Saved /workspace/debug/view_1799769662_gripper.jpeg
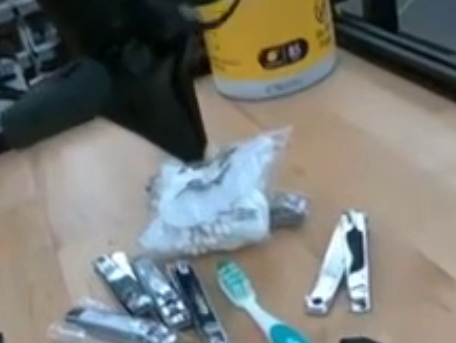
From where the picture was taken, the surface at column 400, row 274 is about 37.2 cm away.
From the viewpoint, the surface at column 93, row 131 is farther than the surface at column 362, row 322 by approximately 29.0 cm.
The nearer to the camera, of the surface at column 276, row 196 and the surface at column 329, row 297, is the surface at column 329, row 297.
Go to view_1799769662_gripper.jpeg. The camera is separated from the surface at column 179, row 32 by 36.8 cm.
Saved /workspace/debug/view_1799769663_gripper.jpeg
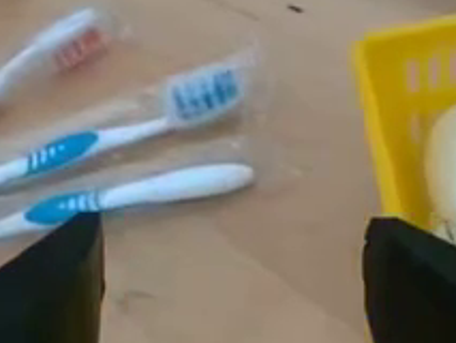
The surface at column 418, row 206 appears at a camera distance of 23.0 cm.
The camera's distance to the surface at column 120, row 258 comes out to 26.8 cm.
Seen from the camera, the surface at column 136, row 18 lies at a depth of 35.0 cm.
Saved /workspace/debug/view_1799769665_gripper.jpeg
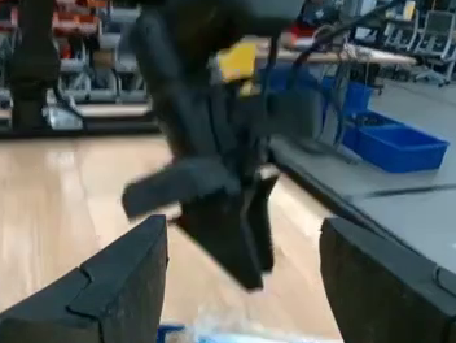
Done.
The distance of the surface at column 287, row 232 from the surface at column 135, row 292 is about 44.0 cm.
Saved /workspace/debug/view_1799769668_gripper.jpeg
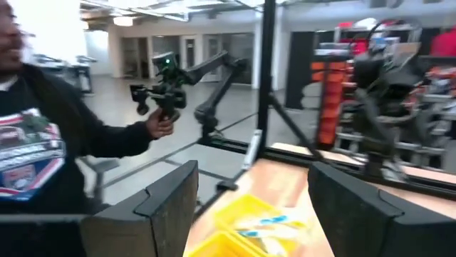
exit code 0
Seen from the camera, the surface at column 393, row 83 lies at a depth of 43.6 cm.
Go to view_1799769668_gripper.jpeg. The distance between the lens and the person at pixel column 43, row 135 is 54.7 cm.
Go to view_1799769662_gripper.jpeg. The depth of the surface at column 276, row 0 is 56.5 cm.
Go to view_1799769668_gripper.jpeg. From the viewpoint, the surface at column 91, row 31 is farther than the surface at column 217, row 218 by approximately 446.5 cm.
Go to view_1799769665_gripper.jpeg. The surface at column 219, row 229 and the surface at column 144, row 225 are 18.8 cm apart.
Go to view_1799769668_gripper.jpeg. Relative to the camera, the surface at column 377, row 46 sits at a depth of 49.3 cm.
